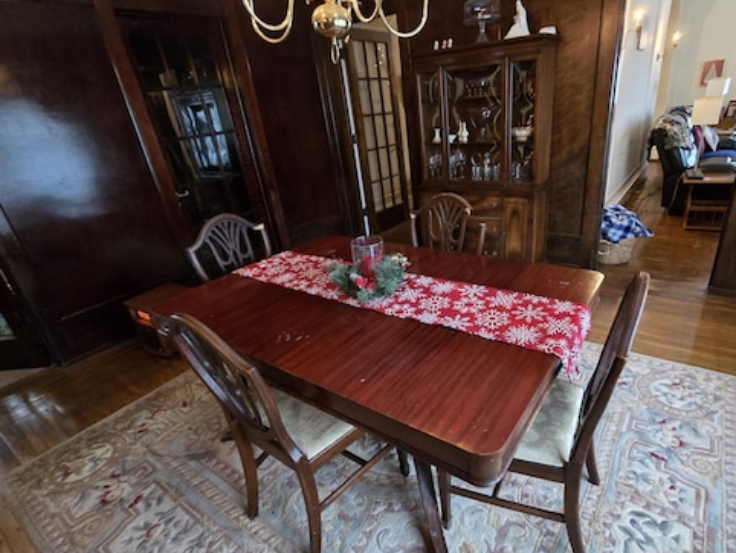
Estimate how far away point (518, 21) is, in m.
2.62
